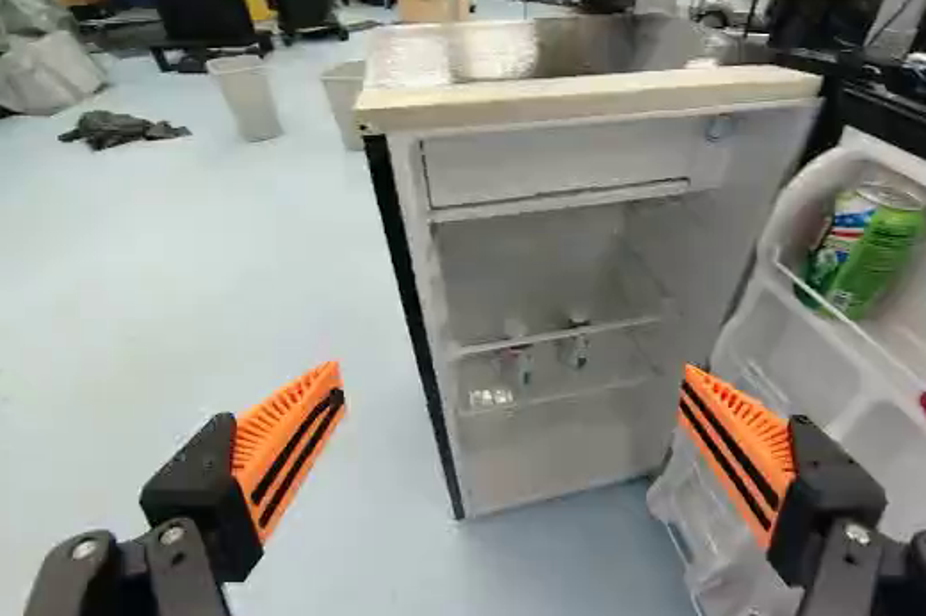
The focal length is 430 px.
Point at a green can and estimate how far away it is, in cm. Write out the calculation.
Position in the image: (878, 221)
Edge pixels: (830, 303), (896, 187)
Size in the image = √((896 - 830)² + (303 - 187)²) = 133 px
Actual size ≈ 10.8 cm
Distance = focal length × actual size / size in the image = 430 × 10.8 / 133 = 34.9 cm
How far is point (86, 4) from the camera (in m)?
4.47
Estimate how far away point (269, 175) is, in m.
1.98
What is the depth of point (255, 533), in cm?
11.7
